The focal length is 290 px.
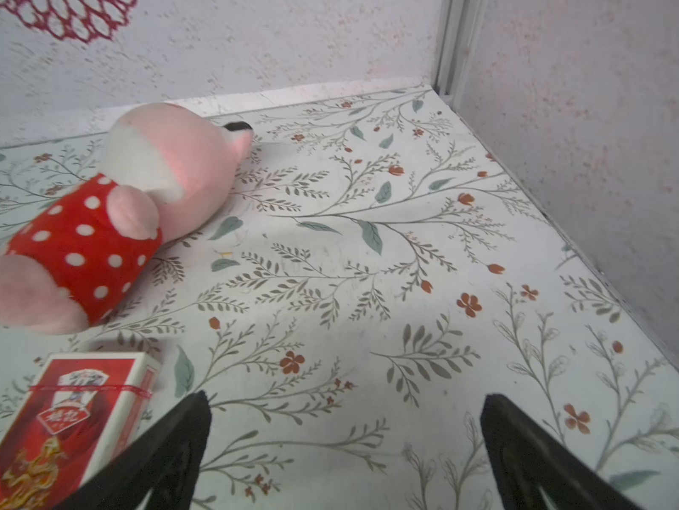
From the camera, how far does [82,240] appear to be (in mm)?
177

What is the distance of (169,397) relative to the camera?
0.583 feet

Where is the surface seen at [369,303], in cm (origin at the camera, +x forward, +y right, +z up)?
(20.7, 2.2, -3.2)

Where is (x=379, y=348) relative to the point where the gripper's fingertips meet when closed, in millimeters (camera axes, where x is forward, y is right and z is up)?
(92, 24, -9)

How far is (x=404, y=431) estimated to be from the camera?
0.524 feet

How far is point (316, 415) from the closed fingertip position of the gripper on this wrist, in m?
0.083

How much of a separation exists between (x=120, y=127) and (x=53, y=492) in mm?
202

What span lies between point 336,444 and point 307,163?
24.5 centimetres

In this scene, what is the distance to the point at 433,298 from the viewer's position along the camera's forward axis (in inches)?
8.11

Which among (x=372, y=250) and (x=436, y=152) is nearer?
(x=372, y=250)

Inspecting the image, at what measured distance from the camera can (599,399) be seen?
0.162m

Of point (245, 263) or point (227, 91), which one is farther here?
point (227, 91)

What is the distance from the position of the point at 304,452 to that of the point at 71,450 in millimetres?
115

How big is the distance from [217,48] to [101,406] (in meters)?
0.394

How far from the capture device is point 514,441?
0.256 ft

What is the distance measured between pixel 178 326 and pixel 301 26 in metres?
0.372

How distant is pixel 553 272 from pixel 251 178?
282 millimetres

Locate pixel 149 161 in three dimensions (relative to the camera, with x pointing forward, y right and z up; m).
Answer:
(0.193, -0.126, 0.059)

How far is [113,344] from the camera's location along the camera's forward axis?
0.199 meters

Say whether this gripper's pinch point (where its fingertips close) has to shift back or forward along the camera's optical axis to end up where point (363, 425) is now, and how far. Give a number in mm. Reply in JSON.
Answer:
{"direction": "forward", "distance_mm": 68}

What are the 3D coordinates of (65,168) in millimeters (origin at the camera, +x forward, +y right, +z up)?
(329, -308, 92)

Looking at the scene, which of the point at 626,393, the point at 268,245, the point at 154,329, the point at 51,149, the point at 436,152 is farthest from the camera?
the point at 51,149

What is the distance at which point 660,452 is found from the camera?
14.6 centimetres

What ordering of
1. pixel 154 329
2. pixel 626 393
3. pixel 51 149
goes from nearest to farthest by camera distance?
pixel 626 393, pixel 154 329, pixel 51 149

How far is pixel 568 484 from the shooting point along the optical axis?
0.197 ft

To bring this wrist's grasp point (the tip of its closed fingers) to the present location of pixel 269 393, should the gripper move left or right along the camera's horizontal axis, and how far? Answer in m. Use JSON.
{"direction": "left", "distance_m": 0.044}
